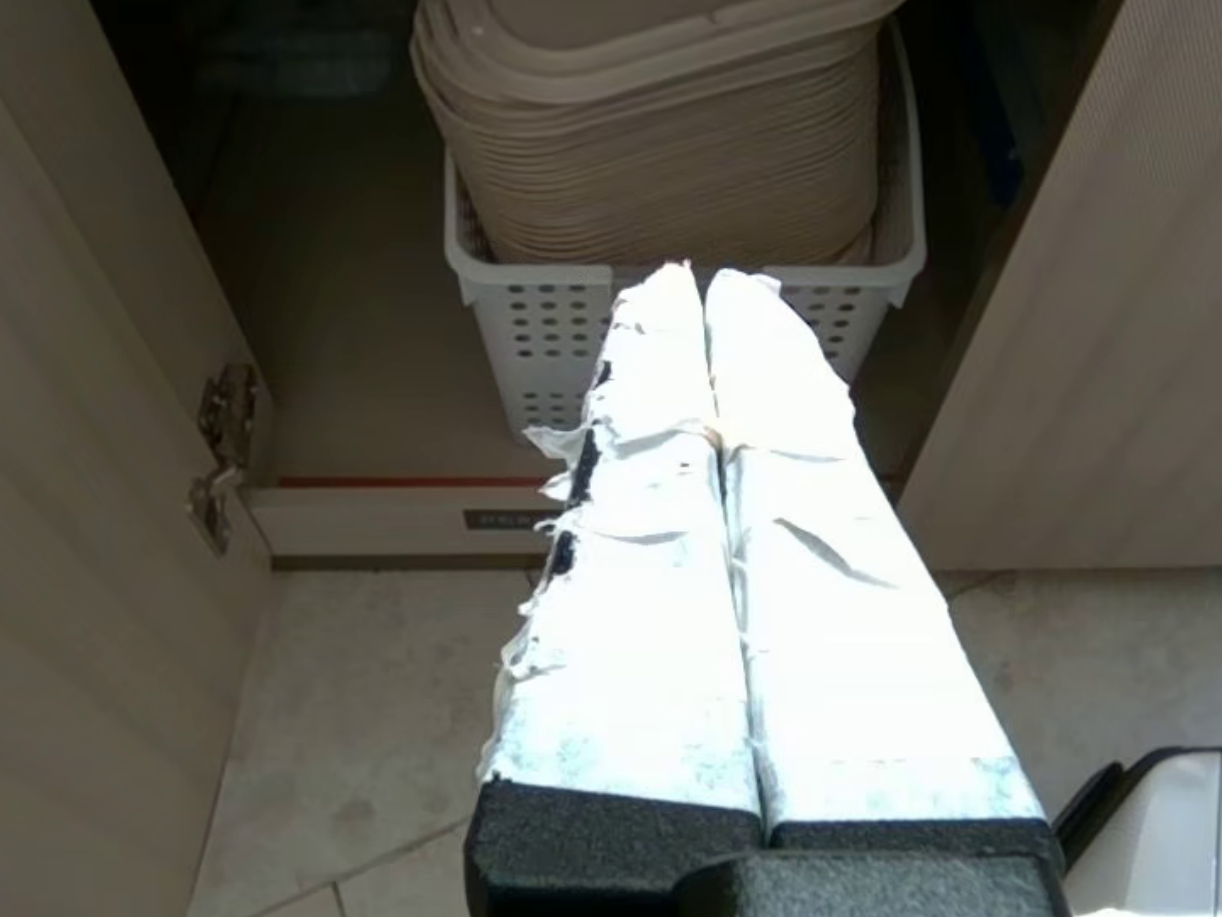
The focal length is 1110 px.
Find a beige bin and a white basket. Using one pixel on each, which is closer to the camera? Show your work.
Beige bin: at (655, 4), depth ≈ 51.0 cm
White basket: at (543, 306), depth ≈ 61.4 cm
Depths: 51.0 < 61.4
Answer: beige bin
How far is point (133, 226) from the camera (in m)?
0.537
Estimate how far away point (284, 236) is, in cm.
87.0
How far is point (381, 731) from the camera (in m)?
0.725
